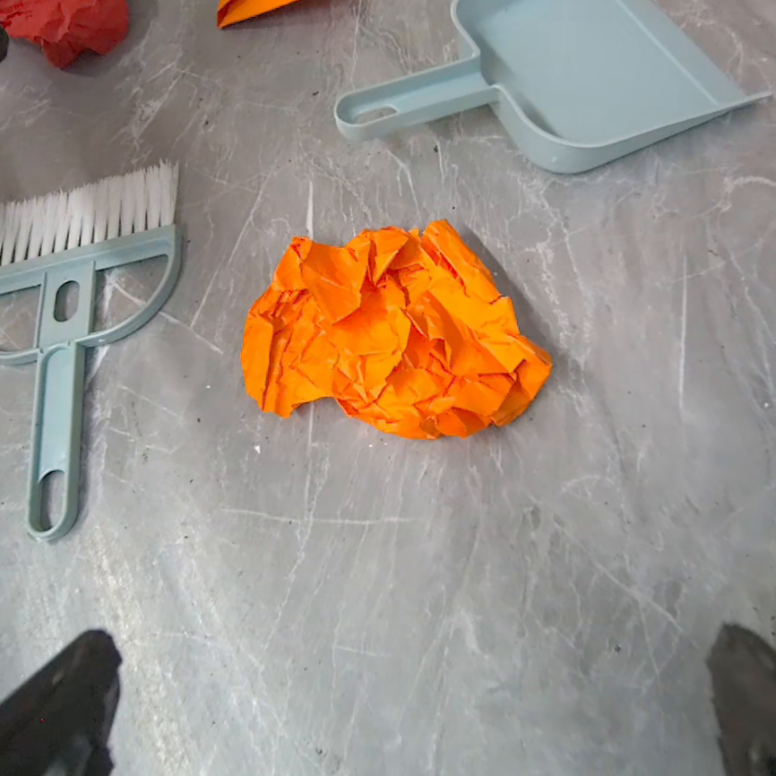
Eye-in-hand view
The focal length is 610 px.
width of the large orange paper scrap at <383, 323> in scene (mm): 114
measured depth of the large orange paper scrap at <383, 323> (mm): 245
measured depth of the pale grey dustpan at <580, 61> (mm): 310
